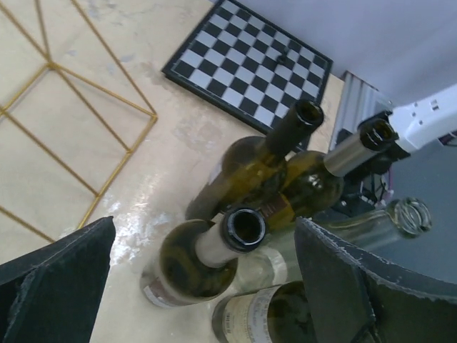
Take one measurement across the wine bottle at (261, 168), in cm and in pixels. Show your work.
Real size ~ 6.8 cm
Endpoints: (229, 146), (282, 183)
Size in pixels = sqrt((282 - 229)**2 + (183 - 146)**2) = 65 px
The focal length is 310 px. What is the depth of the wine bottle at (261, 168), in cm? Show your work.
Distance = focal length * real size / size in pixels = 310 * 6.8 / 65 = 32.4 cm
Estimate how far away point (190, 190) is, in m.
0.51
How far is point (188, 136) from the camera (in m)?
0.55
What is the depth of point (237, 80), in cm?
62.0
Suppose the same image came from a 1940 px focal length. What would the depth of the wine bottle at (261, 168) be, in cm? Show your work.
Distance = focal length * real size / size in pixels = 1940 * 6.8 / 65 = 203.0 cm
